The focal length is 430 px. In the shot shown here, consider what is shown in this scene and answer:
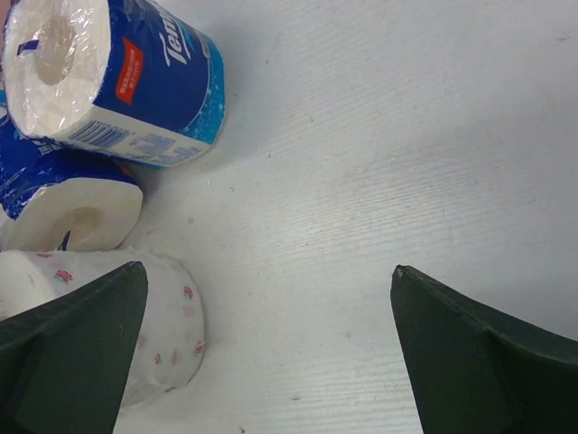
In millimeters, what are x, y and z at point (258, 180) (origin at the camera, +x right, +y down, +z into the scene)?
(-22, -26, 305)

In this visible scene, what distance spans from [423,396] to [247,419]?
0.211 metres

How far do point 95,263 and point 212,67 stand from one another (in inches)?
6.13

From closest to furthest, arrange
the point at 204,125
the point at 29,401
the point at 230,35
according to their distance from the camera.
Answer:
the point at 29,401
the point at 204,125
the point at 230,35

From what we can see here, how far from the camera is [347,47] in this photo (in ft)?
0.925

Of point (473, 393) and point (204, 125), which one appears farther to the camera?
point (204, 125)

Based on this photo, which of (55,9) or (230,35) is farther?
(230,35)

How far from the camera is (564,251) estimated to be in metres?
0.222

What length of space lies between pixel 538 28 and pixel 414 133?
0.083 metres

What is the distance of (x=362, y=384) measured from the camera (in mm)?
263

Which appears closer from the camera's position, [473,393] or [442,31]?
[473,393]

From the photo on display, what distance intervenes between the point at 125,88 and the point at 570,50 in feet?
0.780

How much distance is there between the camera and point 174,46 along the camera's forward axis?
26.4cm

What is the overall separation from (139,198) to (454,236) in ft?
0.754

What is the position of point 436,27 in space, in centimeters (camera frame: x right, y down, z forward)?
(8.8, -11.3, 25.7)

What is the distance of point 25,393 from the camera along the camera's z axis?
7.5 centimetres

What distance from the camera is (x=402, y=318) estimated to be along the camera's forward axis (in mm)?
138

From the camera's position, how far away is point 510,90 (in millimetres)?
238

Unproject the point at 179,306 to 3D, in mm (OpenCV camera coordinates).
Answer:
(-76, 62, 293)

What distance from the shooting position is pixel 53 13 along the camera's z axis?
0.798 ft

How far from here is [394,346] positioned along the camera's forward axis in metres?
0.256

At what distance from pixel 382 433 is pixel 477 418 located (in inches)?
7.54

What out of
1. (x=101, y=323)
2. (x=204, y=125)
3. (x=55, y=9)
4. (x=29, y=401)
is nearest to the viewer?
(x=29, y=401)
